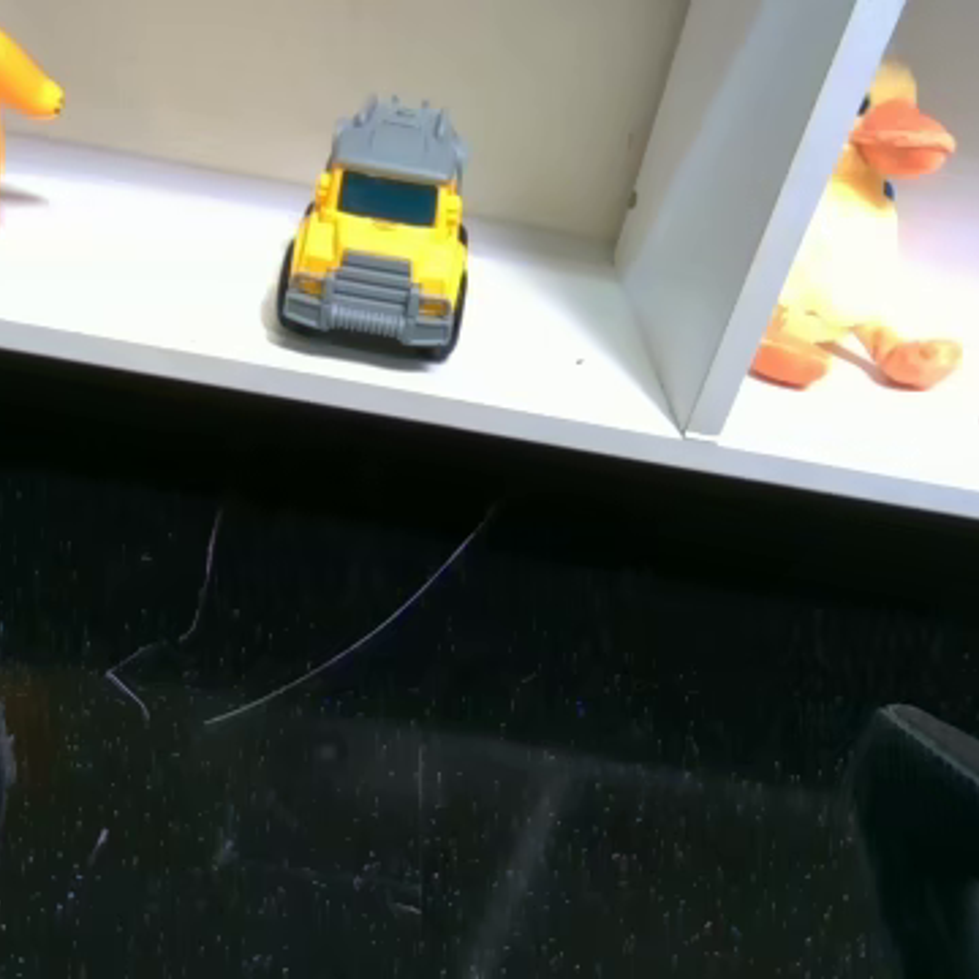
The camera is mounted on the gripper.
Seen from the camera, does reaching the yellow truck from its right put the hand between the duck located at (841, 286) and the yellow truck?
A) no B) yes
Answer:
B) yes
If a scanner swept across the photo starting from its right edge, which would it reach first, the yellow truck or the duck?
A) the yellow truck B) the duck
Answer:
B) the duck
